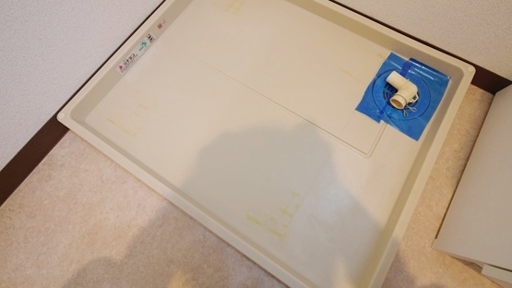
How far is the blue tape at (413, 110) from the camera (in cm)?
59.7
